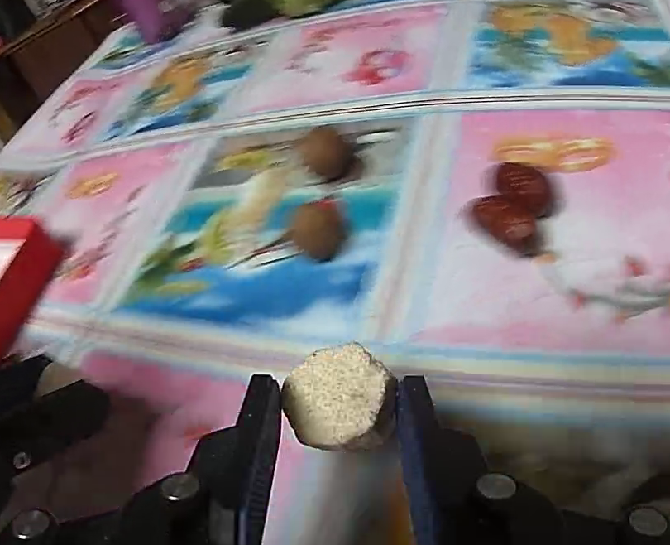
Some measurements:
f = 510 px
Prompt: How distant is the surface at [364, 176] from the surface at [344, 200], in centimetres?
Response: 1.5 cm

Prompt: How much more depth does the surface at [159, 195] have than the surface at [230, 231]?
A: 8.6 cm B: 4.3 cm
Response: B

Prompt: Which one is more in the foreground, the surface at [58, 342] or the surface at [345, 79]?
A: the surface at [58, 342] B: the surface at [345, 79]
Response: A

Prompt: What's the distance to the surface at [56, 358] from the camera position?
A: 8.4 cm B: 34.0 cm C: 13.4 cm D: 21.3 cm
Response: D

Prompt: Range to the surface at [364, 176]?
A: 12.1 cm B: 22.1 cm
Response: B

Prompt: Straight-line distance, the surface at [159, 195] to the surface at [230, 231]?
A: 4.1 cm B: 7.0 cm C: 20.7 cm D: 12.0 cm
Response: B

